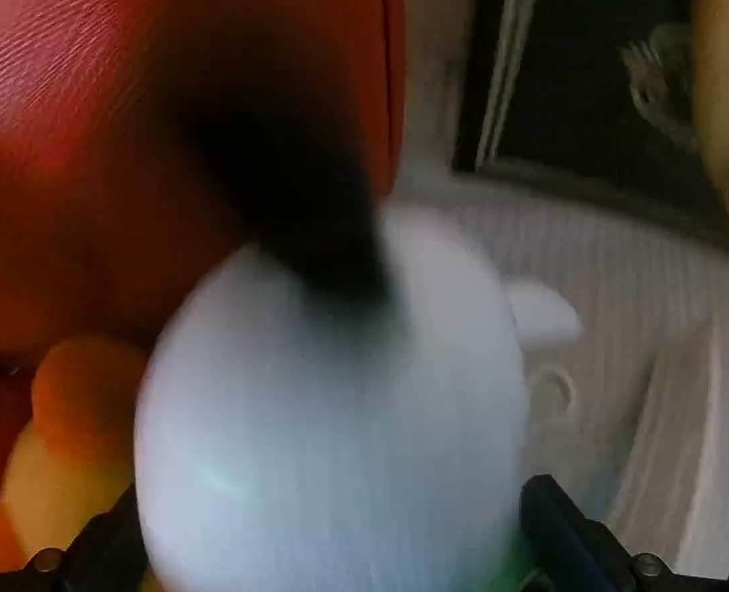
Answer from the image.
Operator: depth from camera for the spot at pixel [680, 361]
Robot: 5.5 in
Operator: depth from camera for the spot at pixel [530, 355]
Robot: 5.8 in
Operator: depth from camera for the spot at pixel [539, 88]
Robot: 4.6 in
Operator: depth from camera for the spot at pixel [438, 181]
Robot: 7.1 in
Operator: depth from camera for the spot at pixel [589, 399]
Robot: 5.4 in
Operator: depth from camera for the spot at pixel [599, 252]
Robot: 6.4 in
